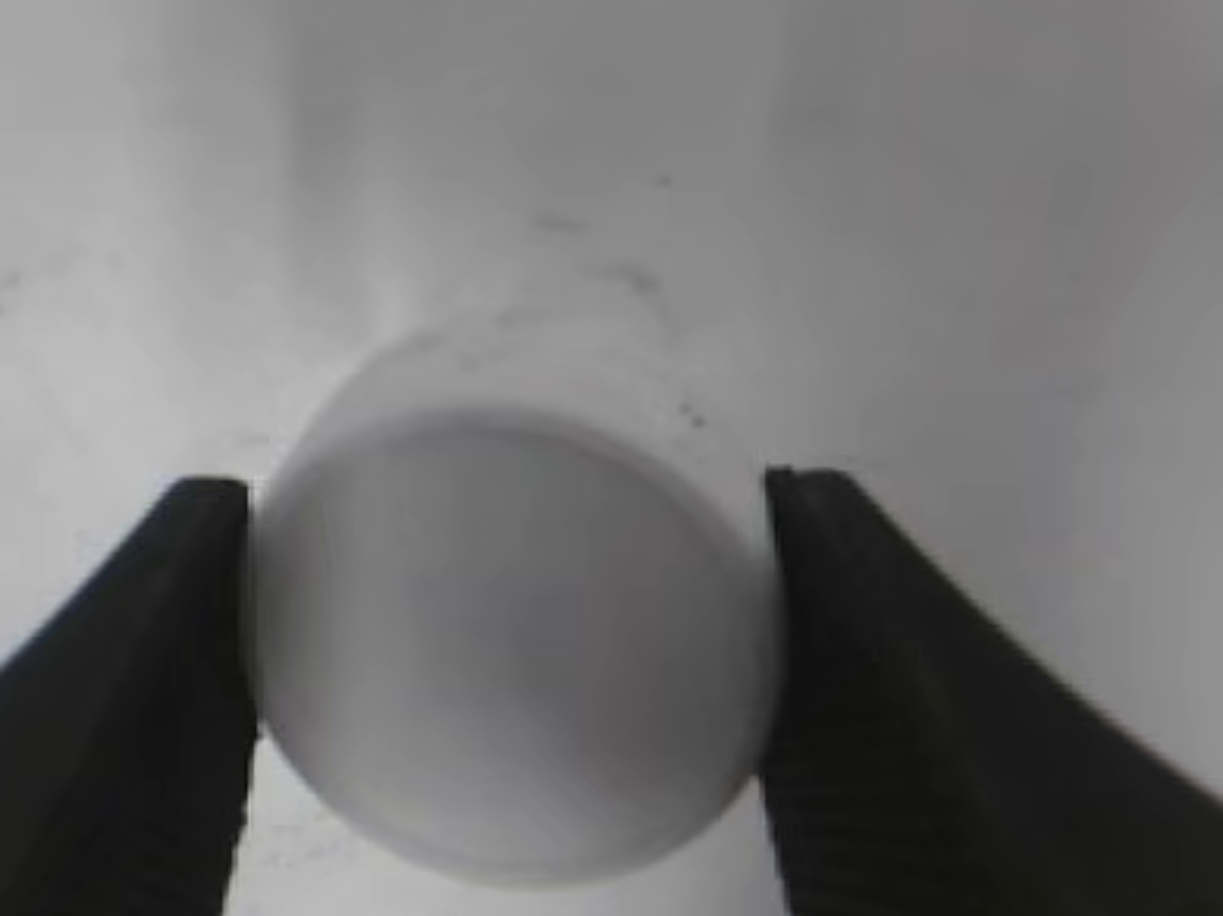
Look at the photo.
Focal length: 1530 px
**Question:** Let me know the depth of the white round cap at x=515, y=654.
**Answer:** Close to 10.4 centimeters.

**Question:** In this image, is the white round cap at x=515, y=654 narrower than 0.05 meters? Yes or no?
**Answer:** Yes.

